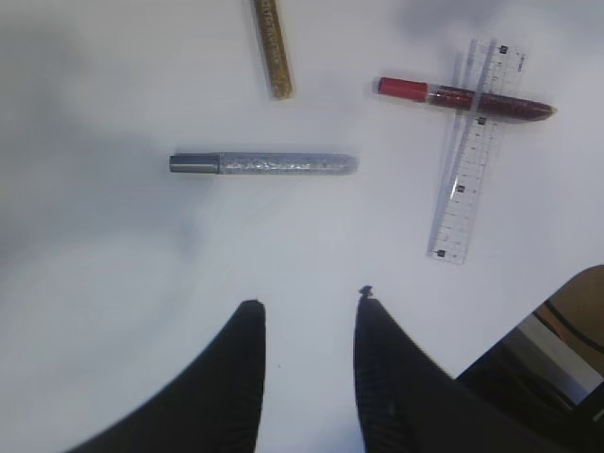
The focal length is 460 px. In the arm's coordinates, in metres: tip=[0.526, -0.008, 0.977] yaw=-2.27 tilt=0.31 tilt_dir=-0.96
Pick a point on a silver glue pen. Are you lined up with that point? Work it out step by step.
Silver glue pen: at (209, 162)
Spot straight below the gripper: (281, 235)
Error right in the image ≈ -0.050 m
Error up in the image ≈ 0.051 m
Image right, in the arm's axes = (cos(yaw), sin(yaw)) = (cos(-2.27), sin(-2.27)) = (-0.644, -0.765)
Image up, in the arm's axes = (-sin(yaw), cos(yaw)) = (0.765, -0.644)
Move = error right × image right + error up × image up = -0.050 × (-0.644, -0.765) + 0.051 × (0.765, -0.644) = (0.071, 0.005) m
Goal = tip + move = (0.526, -0.008) + (0.071, 0.005) = (0.597, -0.003) m
Length of the move = √(0.071² + 0.005²) = 0.071 m
Lined up (within 0.02 m)? 0.071 ≥ 0.02, so no
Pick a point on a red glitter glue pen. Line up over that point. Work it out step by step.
Red glitter glue pen: at (437, 94)
Spot straight below the gripper: (281, 235)
Error right in the image ≈ 0.108 m
Error up in the image ≈ 0.100 m
Image right, in the arm's axes = (cos(yaw), sin(yaw)) = (cos(-2.27), sin(-2.27)) = (-0.644, -0.765)
Image up, in the arm's axes = (-sin(yaw), cos(yaw)) = (0.765, -0.644)
Move = error right × image right + error up × image up = 0.108 × (-0.644, -0.765) + 0.100 × (0.765, -0.644) = (0.007, -0.147) m
Goal = tip + move = (0.526, -0.008) + (0.007, -0.147) = (0.533, -0.155) m
Length of the move = √(0.007² + (-0.147)²) = 0.147 m
Lined up before moving (within 0.02 m)? 0.147 ≥ 0.02, so no
